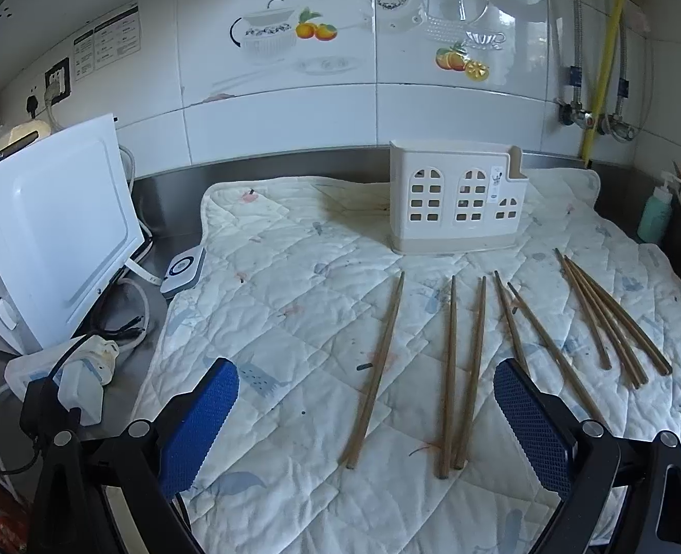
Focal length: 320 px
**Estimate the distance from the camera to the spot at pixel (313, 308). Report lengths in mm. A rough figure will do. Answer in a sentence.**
The estimated depth of the spot at pixel (313, 308) from the camera is 337 millimeters.

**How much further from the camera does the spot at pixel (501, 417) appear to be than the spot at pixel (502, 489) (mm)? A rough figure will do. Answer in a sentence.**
The depth offset of the spot at pixel (501, 417) relative to the spot at pixel (502, 489) is 50 millimeters.

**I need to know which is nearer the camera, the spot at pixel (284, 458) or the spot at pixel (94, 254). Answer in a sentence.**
Of the spot at pixel (94, 254) and the spot at pixel (284, 458), the one nearer the lens is the spot at pixel (284, 458).

